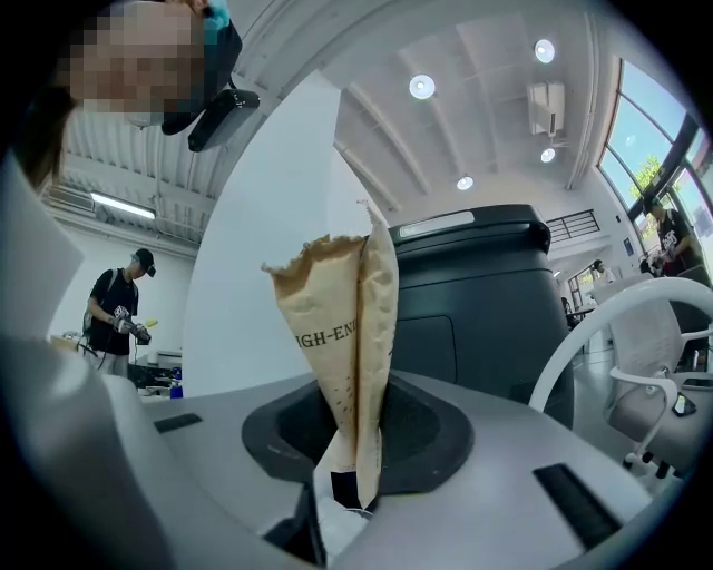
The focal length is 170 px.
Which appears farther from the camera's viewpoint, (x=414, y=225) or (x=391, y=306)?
(x=414, y=225)

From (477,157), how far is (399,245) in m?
5.754

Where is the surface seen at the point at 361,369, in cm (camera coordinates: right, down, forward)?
(0.2, 4.3, 8.1)

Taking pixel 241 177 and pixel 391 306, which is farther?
pixel 241 177

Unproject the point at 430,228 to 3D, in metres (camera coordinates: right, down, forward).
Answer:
(0.124, -0.097, 0.265)

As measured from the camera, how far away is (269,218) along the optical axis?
0.963 feet

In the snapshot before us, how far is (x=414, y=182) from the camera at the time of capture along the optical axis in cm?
455.1

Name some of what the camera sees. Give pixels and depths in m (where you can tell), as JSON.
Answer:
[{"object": "tan paper toothbrush packet", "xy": [348, 333], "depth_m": 0.076}, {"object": "large black bin", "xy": [478, 300], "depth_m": 0.258}, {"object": "person", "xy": [117, 307]}, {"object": "white chair", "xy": [640, 357]}]

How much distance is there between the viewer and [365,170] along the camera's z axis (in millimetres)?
4253

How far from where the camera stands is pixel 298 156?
1.241 ft

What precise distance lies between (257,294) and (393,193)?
5.762 m

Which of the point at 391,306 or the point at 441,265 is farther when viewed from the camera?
the point at 441,265

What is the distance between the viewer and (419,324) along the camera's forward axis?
0.292 metres

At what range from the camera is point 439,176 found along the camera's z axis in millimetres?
4250

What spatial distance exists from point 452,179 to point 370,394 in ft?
19.969

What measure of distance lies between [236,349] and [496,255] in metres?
0.469

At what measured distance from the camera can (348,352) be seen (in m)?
0.078

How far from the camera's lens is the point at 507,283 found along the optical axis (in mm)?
243
